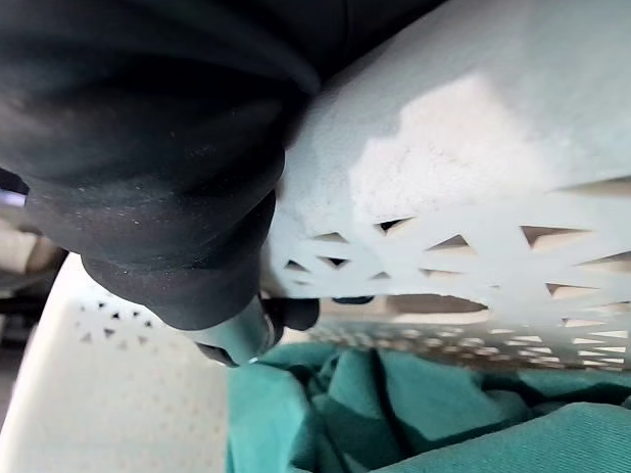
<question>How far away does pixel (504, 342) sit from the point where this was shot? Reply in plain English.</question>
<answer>It's about 11.0 centimeters away.</answer>
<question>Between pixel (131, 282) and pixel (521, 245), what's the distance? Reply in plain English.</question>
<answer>About 8.1 centimeters.</answer>
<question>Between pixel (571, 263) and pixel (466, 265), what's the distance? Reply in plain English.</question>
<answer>Estimated: 1.9 centimeters.</answer>
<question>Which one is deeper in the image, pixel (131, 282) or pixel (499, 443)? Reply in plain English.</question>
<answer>That's pixel (499, 443).</answer>
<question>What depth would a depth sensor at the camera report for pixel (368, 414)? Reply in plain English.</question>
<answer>It's about 14.9 centimeters away.</answer>
